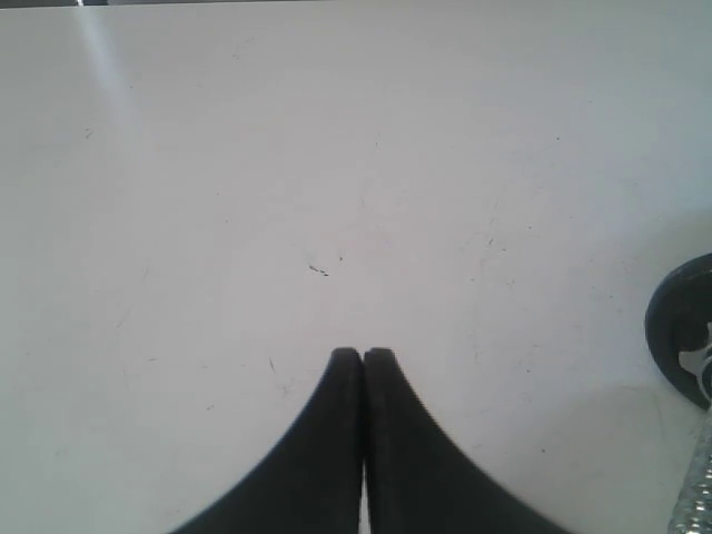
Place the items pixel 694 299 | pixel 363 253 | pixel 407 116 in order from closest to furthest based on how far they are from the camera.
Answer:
pixel 694 299
pixel 363 253
pixel 407 116

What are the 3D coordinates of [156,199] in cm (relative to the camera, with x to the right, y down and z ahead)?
(-13.4, -2.9, 37.1)

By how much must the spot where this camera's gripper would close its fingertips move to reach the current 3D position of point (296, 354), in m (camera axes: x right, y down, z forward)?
(-0.031, 0.024, 0.154)

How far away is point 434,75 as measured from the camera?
0.50 metres

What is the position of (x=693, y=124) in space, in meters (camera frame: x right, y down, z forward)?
(0.257, -0.090, 0.419)

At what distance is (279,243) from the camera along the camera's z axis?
33.4 centimetres

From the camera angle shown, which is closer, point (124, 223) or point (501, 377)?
point (501, 377)

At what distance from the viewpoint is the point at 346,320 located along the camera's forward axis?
0.29 meters

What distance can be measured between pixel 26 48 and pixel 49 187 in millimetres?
273

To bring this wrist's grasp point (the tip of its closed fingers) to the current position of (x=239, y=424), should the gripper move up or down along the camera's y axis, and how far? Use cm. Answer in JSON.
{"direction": "down", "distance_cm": 5.0}

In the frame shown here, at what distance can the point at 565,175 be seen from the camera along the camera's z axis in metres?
0.38

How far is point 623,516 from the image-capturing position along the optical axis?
0.21 metres

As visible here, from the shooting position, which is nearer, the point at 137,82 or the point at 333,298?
the point at 333,298

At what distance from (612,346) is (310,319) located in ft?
0.49

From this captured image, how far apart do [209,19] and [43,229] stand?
35.8 centimetres

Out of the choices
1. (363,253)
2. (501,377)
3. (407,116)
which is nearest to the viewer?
(501,377)

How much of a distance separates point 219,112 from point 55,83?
0.17 metres

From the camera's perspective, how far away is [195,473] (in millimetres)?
234

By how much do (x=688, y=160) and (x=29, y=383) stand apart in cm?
42.5

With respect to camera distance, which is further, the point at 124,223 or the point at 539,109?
the point at 539,109

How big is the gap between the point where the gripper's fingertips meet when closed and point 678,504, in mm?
115

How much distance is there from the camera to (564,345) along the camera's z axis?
10.69 inches

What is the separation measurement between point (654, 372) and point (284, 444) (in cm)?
23.7

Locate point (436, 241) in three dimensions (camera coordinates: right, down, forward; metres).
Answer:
(0.050, 0.000, 0.329)

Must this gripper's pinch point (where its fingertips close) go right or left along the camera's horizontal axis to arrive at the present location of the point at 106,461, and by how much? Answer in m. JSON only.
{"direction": "left", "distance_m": 0.109}

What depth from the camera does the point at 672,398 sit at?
24.9 cm

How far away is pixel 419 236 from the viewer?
333 mm
